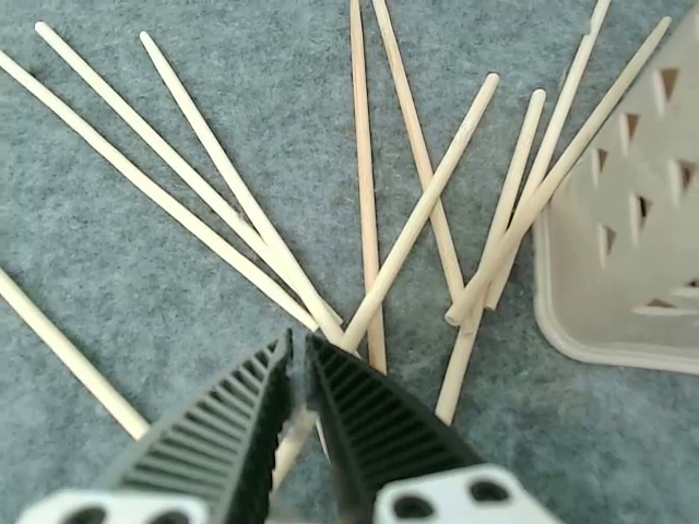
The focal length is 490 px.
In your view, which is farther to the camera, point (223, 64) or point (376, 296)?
point (223, 64)

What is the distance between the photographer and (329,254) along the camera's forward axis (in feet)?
0.620

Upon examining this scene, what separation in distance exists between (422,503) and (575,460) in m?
0.117

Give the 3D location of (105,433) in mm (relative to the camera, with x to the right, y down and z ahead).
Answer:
(-80, 56, 162)

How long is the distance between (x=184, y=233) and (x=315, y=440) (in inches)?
3.60

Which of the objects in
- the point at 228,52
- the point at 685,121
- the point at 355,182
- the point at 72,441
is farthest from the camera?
the point at 228,52

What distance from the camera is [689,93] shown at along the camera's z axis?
111mm

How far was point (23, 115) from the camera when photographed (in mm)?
209

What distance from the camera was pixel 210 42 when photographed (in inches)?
8.94

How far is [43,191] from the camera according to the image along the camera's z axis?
0.196m

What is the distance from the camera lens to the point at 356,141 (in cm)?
20.8

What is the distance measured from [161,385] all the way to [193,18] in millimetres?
170

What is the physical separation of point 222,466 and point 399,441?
3.0 centimetres

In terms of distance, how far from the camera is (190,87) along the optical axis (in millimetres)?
217

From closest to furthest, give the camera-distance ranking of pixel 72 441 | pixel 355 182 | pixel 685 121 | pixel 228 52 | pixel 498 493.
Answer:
pixel 498 493 < pixel 685 121 < pixel 72 441 < pixel 355 182 < pixel 228 52

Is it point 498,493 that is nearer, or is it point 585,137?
point 498,493

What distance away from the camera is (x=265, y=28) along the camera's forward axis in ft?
0.758

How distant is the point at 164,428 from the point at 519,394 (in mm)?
123

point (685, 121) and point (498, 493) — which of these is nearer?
point (498, 493)

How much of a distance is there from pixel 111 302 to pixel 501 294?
5.62 inches

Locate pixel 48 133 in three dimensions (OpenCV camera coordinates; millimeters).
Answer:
(-125, -54, 206)

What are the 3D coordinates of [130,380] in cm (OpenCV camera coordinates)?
(-7.4, 4.0, 16.9)

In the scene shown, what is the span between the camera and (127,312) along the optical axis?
0.178 meters
